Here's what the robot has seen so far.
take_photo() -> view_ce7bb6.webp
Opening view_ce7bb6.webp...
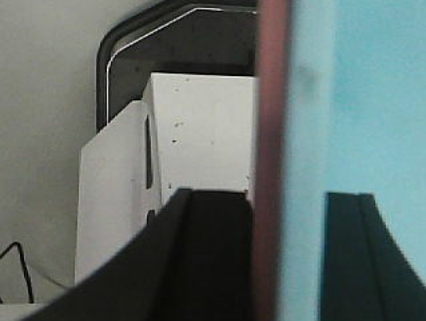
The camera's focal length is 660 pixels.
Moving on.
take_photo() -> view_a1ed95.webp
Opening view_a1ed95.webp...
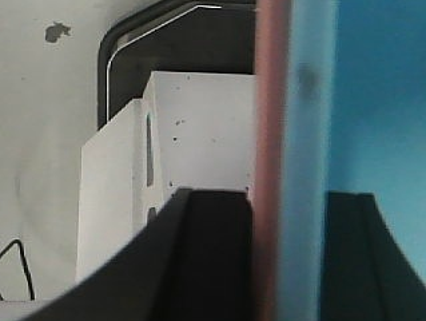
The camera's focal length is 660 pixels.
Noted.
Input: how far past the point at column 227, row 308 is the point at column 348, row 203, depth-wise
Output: Approximately 2.4 centimeters.
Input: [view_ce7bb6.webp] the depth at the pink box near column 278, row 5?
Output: Approximately 9.1 centimeters.
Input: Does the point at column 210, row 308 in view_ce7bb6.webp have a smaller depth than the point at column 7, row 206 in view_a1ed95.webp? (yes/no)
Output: Yes.
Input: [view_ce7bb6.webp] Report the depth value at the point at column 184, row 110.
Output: Approximately 80.0 centimeters.
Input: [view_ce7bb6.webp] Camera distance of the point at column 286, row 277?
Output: Approximately 8.6 centimeters.
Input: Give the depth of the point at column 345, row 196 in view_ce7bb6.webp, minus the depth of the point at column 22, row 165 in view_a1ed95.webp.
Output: -96.0 centimeters.
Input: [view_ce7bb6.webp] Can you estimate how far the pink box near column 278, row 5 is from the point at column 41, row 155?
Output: Approximately 99.6 centimeters.
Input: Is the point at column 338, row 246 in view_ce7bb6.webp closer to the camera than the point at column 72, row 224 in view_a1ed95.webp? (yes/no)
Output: Yes.
